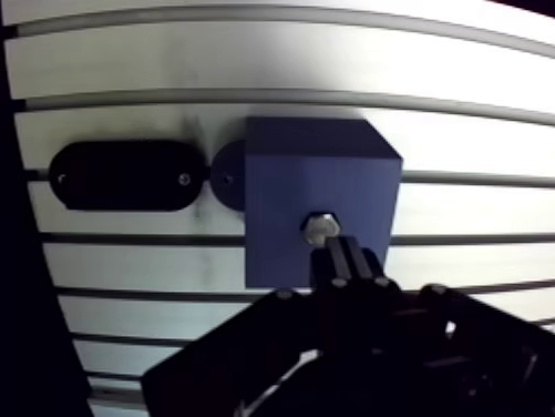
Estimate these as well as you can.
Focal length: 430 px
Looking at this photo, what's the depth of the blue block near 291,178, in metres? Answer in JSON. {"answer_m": 0.195}
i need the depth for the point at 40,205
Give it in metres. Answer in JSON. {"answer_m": 0.269}
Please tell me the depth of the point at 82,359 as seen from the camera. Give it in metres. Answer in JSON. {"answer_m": 0.338}
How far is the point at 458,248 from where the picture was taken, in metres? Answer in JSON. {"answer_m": 0.306}
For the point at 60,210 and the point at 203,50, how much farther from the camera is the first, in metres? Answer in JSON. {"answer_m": 0.040}
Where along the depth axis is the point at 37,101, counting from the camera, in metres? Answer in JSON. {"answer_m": 0.243}
